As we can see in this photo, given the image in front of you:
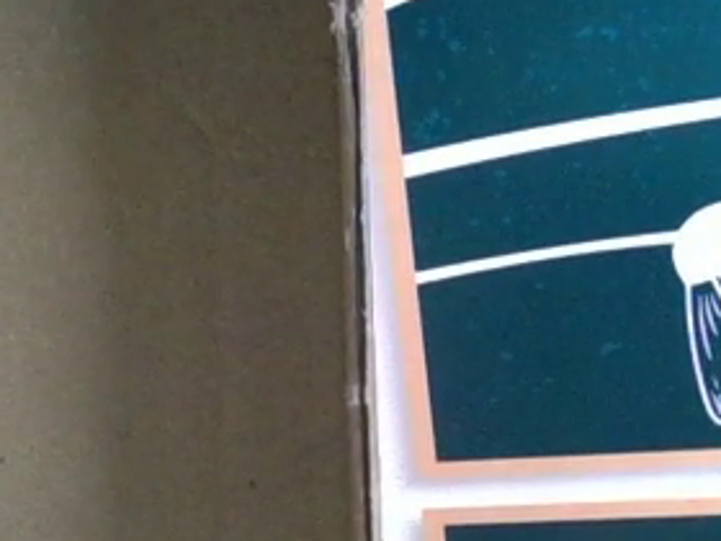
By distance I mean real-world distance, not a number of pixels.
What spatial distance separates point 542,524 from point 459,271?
0.158 metres

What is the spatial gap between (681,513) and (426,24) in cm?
28.8

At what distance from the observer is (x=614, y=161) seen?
45.4 cm

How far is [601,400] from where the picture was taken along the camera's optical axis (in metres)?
0.507

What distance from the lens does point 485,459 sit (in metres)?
0.529

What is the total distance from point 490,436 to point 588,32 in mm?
205

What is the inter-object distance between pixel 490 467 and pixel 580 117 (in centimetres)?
18.9

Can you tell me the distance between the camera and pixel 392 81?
0.448 meters

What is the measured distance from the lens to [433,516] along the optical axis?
21.52 inches

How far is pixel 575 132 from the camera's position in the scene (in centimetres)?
45.1

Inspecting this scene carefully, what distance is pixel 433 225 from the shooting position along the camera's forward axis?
1.556 ft

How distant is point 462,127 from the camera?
454 millimetres

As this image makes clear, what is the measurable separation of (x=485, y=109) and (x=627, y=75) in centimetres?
6.0

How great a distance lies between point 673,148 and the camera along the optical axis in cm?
45.0

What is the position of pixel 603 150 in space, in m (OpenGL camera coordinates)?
(0.106, 0.051, -0.453)

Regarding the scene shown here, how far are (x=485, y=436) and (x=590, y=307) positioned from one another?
3.50 inches

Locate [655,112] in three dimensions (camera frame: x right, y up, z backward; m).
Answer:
(0.125, 0.066, -0.444)

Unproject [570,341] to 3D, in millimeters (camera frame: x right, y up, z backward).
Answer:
(102, -35, -495)
